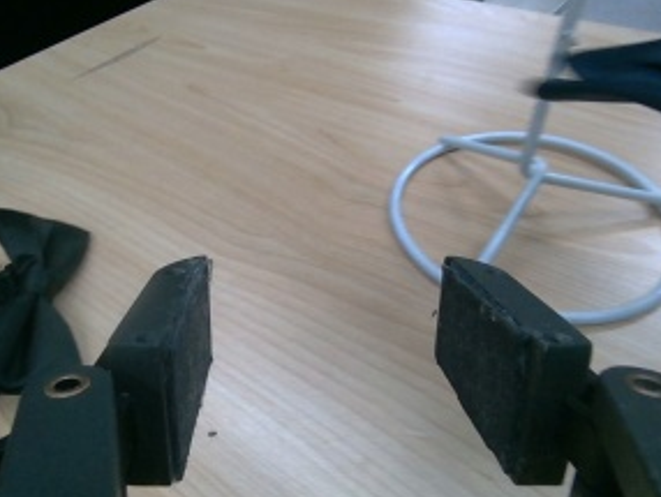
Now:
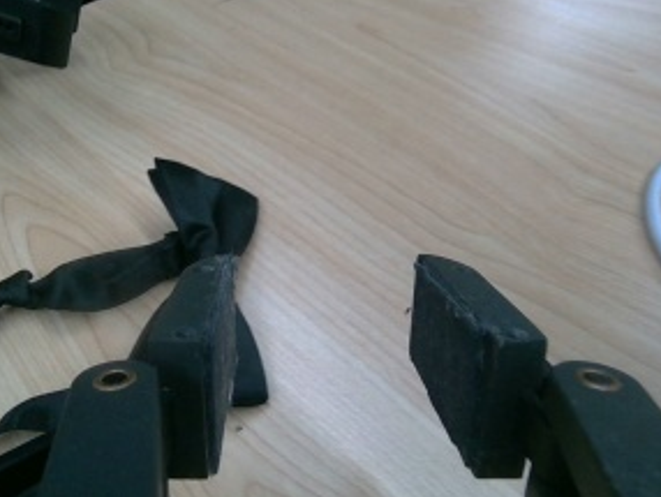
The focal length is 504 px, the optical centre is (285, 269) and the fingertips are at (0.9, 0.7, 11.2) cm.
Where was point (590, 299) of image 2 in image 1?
[341, 273]
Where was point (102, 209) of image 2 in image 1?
out of view
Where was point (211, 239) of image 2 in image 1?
[36, 265]
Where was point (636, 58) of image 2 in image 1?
[400, 91]
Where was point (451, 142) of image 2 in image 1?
[252, 170]
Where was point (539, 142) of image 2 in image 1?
[320, 162]
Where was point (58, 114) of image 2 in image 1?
out of view
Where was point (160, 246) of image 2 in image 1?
out of view
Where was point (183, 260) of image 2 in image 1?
[18, 284]
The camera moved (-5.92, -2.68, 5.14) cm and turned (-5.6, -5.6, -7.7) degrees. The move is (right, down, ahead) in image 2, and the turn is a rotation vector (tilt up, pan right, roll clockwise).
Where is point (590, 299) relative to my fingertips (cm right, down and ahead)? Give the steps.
Same point in image 1: (341, 273)
Lens distortion: small
Corrected for the turn = (341, 273) rotated by (5.6, 5.6, 7.7) degrees = (394, 234)
Shift in x = 394 - 590 = -196 px
Pixels from centre = 394 - 285 = 109 px
Depth = (focal length * move right - pixels from centre * move ahead) / shift = (504 * (-5.92) - 109 * 5.14) / (-196) = (-2983.68 - 560.26) / (-196) = -3543.94 / (-196) = 18.1 cm
Right of the camera = (x - centre x) * depth / focal length = (590 - 285) * 18.1 / 504 = 11.0 cm
Down from the camera = (y - centre y) * depth / focal length = (299 - 269) * 18.1 / 504 = 1.1 cm
Offset = (right, down, depth) - fingertips = (11.0, 1.1, 18.1) - (0.9, 0.7, 11.2) = (10.1, 0.4, 6.9) cm
Would closing now pinch that exact spot? no
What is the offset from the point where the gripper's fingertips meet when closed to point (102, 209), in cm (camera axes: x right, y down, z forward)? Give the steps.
Same point in image 1: out of view, so can't triangulate
Estimated depth ≈ 22.1 cm
Right of the camera = (x - centre x) * depth / focal length = (102 - 285) * 22.1 / 504 = -8.0 cm
Down from the camera = (y - centre y) * depth / focal length = (209 - 269) * 22.1 / 504 = -2.6 cm
Offset = (right, down, depth) - fingertips = (-8.0, -2.6, 22.1) - (0.9, 0.7, 11.2) = (-8.9, -3.3, 10.9) cm
Would closing now pinch that exact spot? no
